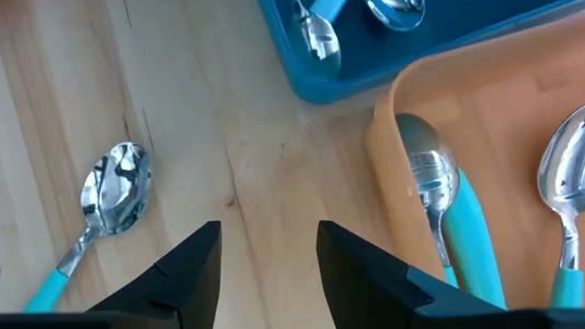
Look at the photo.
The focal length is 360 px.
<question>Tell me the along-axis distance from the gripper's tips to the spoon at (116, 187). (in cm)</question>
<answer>7.7 cm</answer>
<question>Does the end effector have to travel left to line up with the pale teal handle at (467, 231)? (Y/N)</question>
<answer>N</answer>
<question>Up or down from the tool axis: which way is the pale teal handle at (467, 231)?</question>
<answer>down</answer>
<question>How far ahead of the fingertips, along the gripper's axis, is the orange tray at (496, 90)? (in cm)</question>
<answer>10.3 cm</answer>
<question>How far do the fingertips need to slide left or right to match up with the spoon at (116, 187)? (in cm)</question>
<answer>left by 7.8 cm</answer>
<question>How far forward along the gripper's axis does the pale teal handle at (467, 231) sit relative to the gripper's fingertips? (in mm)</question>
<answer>63 mm</answer>
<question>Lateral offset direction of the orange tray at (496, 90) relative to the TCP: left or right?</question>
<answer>right</answer>
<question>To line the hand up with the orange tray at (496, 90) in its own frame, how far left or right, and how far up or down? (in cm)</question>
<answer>right by 12.6 cm, up by 3.5 cm</answer>
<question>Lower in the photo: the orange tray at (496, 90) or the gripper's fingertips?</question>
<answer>the gripper's fingertips</answer>
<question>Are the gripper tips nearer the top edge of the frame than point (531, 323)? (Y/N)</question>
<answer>Y</answer>
